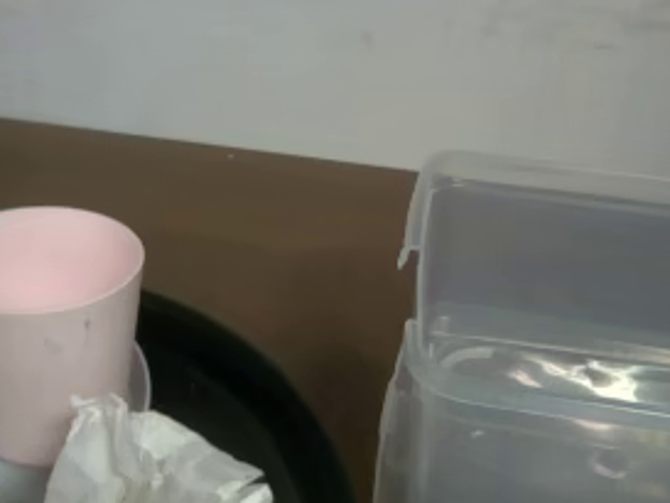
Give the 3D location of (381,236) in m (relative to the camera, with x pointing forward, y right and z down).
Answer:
(0.527, 0.031, -0.010)

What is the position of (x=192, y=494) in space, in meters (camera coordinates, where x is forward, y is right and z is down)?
(0.234, -0.042, 0.071)

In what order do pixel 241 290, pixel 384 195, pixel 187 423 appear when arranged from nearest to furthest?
pixel 187 423 → pixel 241 290 → pixel 384 195

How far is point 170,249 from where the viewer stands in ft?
1.63

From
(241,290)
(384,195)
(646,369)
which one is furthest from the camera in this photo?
(384,195)

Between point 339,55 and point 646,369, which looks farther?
point 339,55

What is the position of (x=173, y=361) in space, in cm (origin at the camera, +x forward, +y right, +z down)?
(38.8, -7.8, 5.4)

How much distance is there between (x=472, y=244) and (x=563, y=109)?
9.26 inches

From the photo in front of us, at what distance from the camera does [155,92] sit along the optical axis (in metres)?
0.64

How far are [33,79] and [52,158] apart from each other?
0.284ft

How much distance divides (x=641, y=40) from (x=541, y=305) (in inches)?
9.77

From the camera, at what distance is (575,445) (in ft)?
0.77

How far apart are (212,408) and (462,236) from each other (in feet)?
0.48

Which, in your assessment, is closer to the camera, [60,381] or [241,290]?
[60,381]

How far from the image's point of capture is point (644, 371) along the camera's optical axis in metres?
0.41

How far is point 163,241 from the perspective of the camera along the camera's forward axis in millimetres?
503

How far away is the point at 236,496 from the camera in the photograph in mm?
237

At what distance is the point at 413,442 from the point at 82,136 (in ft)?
1.58

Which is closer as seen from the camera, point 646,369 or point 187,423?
point 187,423

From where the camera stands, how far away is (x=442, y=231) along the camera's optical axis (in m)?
0.39

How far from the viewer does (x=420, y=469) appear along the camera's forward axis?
0.25 metres

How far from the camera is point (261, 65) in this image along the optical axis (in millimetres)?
610

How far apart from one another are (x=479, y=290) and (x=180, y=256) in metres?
0.18
